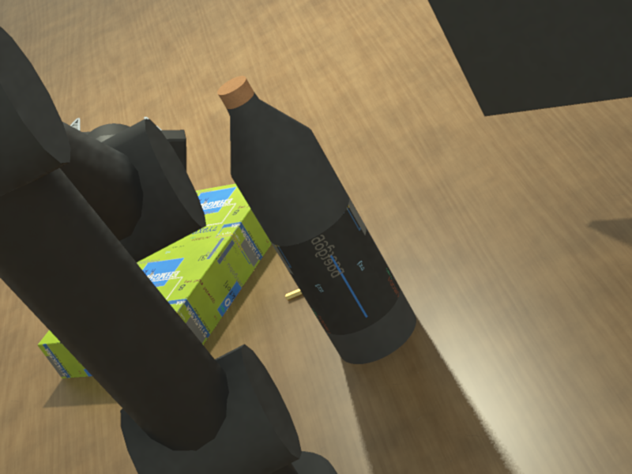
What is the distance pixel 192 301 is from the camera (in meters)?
1.55

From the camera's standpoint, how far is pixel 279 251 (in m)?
1.32

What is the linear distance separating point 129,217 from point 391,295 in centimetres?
33.5

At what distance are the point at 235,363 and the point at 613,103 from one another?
2.101 ft

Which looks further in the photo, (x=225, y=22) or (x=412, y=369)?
(x=225, y=22)

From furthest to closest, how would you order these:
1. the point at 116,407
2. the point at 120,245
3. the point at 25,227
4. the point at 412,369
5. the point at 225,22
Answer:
the point at 225,22 → the point at 116,407 → the point at 412,369 → the point at 120,245 → the point at 25,227

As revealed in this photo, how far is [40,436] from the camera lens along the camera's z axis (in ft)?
5.13

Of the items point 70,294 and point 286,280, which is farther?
point 286,280

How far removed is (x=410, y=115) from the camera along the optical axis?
1781mm

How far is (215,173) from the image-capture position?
6.323ft

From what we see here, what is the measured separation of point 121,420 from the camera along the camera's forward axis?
1.14 metres

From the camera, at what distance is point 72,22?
114.97 inches

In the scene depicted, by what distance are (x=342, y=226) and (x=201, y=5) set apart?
4.487ft

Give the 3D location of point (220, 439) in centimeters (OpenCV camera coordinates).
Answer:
(-7.7, 16.3, 110.9)

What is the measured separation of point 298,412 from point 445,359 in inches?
6.23

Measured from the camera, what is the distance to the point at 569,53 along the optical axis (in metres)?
1.33

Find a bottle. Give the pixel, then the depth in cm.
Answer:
(314,228), 129.3 cm

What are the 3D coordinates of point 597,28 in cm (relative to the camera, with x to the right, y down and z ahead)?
(26.4, -19.6, 129.0)
